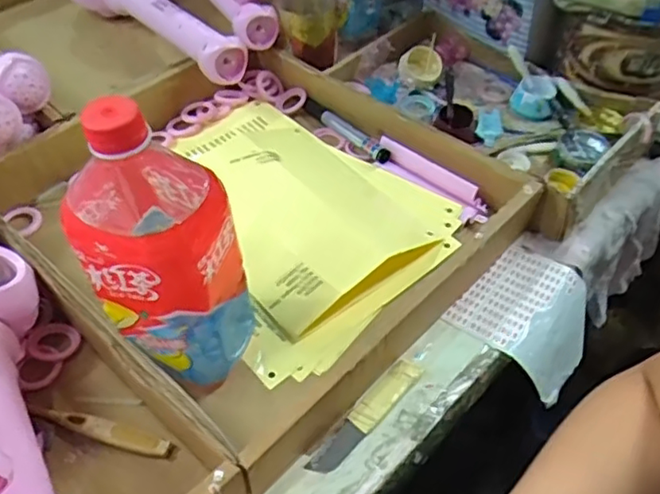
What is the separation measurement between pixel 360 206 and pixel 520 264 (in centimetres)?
14.9

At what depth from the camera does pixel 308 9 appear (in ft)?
2.109

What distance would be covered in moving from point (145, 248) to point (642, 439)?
0.292 metres

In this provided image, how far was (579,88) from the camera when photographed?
0.671 meters

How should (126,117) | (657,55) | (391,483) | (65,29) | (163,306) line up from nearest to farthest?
(126,117), (163,306), (391,483), (657,55), (65,29)

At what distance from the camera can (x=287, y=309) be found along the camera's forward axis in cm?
49.2

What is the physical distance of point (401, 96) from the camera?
0.677 metres

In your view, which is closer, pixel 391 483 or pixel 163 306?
pixel 163 306

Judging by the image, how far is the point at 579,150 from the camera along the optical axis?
0.635 metres

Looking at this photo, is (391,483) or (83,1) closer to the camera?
(391,483)

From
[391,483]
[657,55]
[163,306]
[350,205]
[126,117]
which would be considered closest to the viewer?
[126,117]

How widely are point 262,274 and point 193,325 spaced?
126mm

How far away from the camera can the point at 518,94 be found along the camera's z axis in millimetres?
685

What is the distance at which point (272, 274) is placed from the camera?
51.2 cm

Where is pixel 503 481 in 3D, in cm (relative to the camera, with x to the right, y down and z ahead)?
(33.5, 45.3, 120.1)

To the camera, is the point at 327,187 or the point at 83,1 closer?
the point at 327,187

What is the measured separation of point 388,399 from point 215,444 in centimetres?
13.4

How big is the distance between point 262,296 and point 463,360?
0.167 m

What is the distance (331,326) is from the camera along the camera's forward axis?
1.585 ft

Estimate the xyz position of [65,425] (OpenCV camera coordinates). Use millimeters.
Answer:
(-182, 123, 429)

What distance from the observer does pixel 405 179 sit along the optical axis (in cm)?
59.3

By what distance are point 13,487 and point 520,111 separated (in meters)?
0.584

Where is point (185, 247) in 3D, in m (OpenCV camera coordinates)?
(-0.082, 0.000, 0.352)
